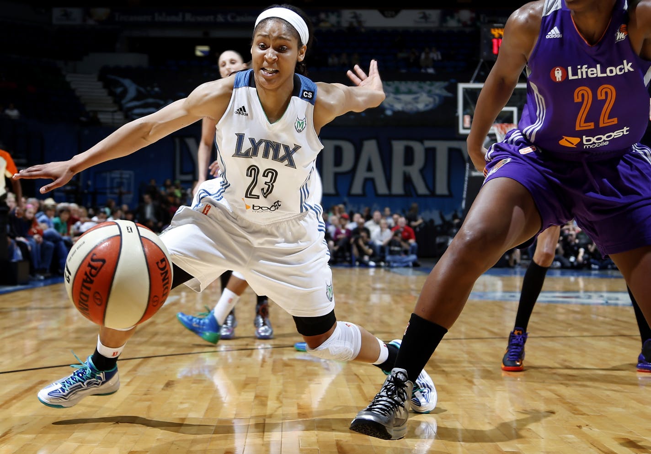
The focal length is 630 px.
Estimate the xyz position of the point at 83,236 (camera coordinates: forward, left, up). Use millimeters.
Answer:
(2646, 1015, -39)

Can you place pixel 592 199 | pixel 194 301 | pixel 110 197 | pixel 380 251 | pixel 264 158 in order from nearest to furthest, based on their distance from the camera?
pixel 592 199, pixel 264 158, pixel 194 301, pixel 380 251, pixel 110 197

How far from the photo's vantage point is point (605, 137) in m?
2.46

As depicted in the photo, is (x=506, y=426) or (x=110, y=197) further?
(x=110, y=197)

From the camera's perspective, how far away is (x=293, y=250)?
3.13 meters

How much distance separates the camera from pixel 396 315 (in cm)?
675

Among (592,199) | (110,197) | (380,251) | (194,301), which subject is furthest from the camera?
(110,197)

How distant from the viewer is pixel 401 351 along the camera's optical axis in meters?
2.31

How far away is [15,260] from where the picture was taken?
31.9 ft

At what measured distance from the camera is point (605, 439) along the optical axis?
104 inches

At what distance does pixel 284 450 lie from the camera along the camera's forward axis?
249 centimetres

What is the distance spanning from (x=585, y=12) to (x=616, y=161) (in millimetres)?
601

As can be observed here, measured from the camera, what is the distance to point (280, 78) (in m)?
2.94

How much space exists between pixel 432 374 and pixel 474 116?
1872 mm

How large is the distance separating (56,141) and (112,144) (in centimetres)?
1791

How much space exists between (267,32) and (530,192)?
140 cm

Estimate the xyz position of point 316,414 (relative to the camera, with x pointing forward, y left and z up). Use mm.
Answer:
(3068, 46, -913)

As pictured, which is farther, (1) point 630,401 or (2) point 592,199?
(1) point 630,401

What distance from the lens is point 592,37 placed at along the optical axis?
239cm

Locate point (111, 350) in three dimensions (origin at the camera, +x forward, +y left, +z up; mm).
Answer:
(3020, 1023, -592)

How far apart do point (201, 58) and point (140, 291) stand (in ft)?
74.7

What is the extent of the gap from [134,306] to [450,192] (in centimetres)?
1909

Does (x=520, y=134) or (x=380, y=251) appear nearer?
(x=520, y=134)
